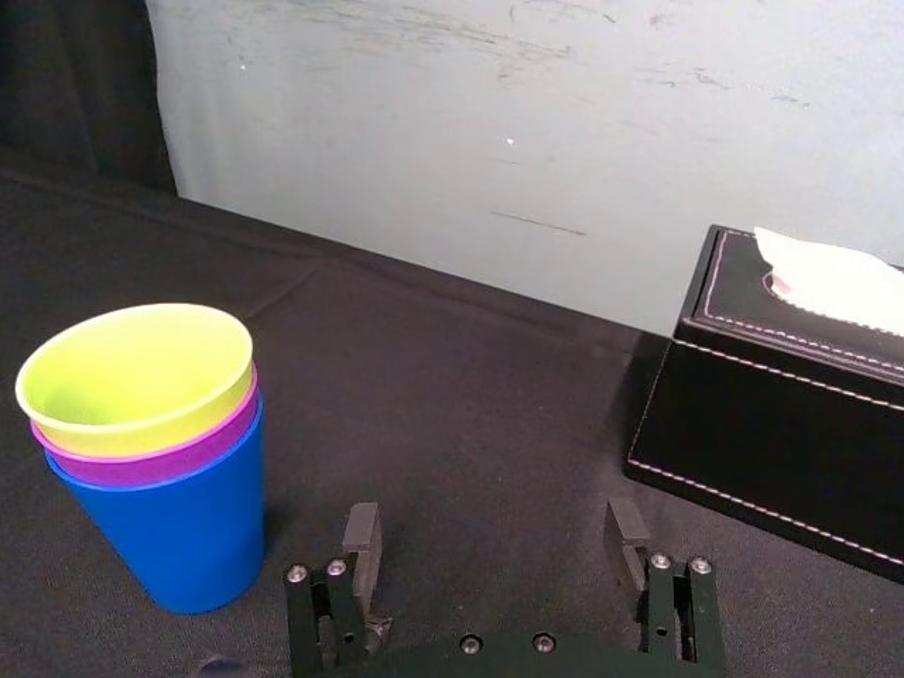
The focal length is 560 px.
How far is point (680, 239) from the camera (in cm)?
60.6
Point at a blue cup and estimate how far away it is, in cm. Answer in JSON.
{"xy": [175, 528], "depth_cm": 17.1}
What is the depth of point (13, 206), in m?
0.494
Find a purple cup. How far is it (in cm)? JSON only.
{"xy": [157, 454], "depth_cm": 15.1}
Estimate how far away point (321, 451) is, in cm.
28.4
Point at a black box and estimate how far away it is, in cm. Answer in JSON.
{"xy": [791, 424], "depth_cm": 23.0}
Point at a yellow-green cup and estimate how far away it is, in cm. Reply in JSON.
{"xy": [136, 375], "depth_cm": 19.4}
